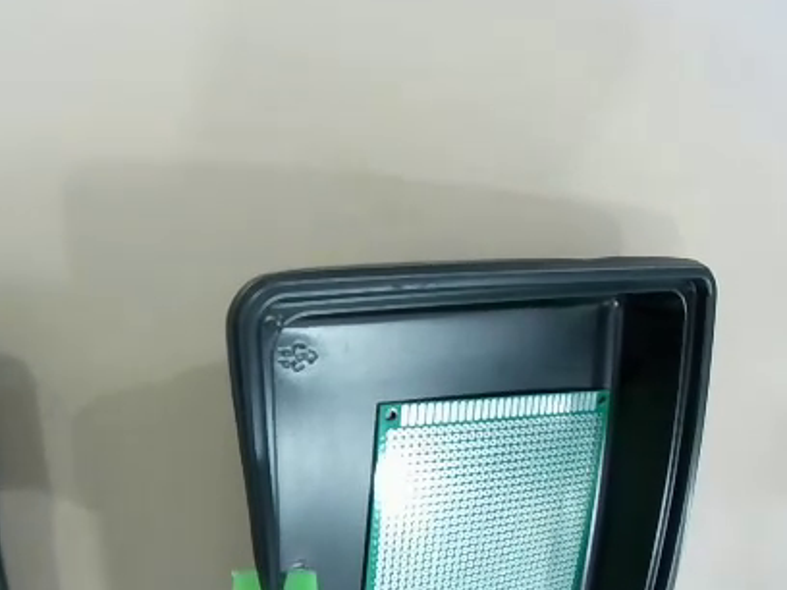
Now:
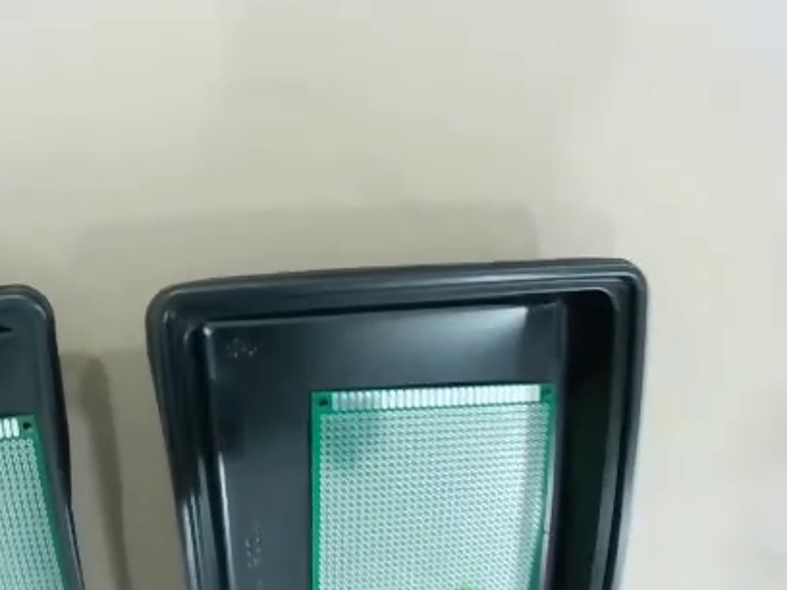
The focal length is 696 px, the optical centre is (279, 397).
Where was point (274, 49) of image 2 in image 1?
[235, 20]
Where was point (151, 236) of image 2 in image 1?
[93, 227]
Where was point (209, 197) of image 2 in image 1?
[158, 184]
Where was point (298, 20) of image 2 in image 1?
out of view
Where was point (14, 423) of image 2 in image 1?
out of view
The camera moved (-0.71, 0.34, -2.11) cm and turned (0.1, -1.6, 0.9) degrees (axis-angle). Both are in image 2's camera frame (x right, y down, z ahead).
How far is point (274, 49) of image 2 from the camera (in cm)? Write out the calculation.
Match in image 1: (235, 20)
Lens distortion: too large to triangulate
Depth ≈ 18.1 cm
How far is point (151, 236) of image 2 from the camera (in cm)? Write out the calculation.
Match in image 1: (93, 227)
Lens distortion: too large to triangulate
Depth ≈ 19.0 cm
